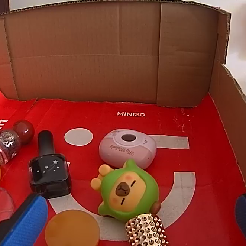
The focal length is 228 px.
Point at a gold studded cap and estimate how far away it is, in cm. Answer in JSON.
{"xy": [150, 240], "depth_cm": 12.4}
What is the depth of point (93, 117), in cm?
27.8
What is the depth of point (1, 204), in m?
0.13
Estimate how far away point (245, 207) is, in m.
0.09
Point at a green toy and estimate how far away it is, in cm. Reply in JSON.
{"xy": [126, 191], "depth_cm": 14.6}
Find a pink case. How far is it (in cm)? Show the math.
Location: (128, 148)
Edges: (98, 147), (156, 150)
Apparent size = √((156 − 98)² + (150 − 147)²) = 58 px
Actual size ≈ 5.2 cm
Distance from the camera = focal length × actual size / apparent size = 228 × 5.2 / 58 = 20.4 cm
